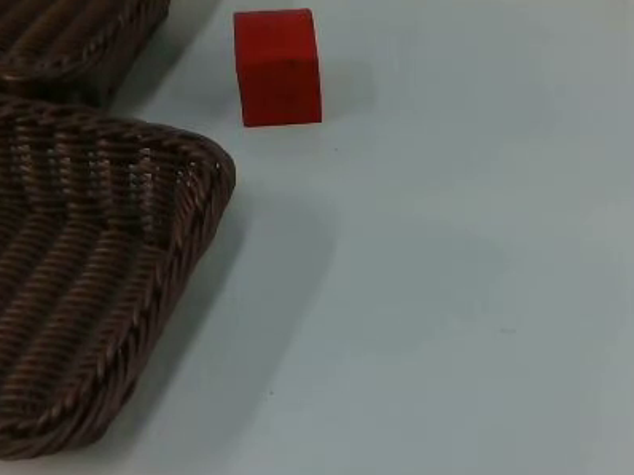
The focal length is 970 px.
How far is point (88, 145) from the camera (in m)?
0.505
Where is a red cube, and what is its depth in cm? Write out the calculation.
Position in the image: (274, 42)
Edges: (273, 12), (282, 125)
Span in pixels = sqrt((282 - 273)^2 + (125 - 12)^2) = 113 px
True span: about 6.6 cm
Distance = focal length * true span / span in pixels = 970 * 6.6 / 113 = 56.7 cm
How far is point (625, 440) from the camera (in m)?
0.449
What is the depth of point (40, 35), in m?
0.630
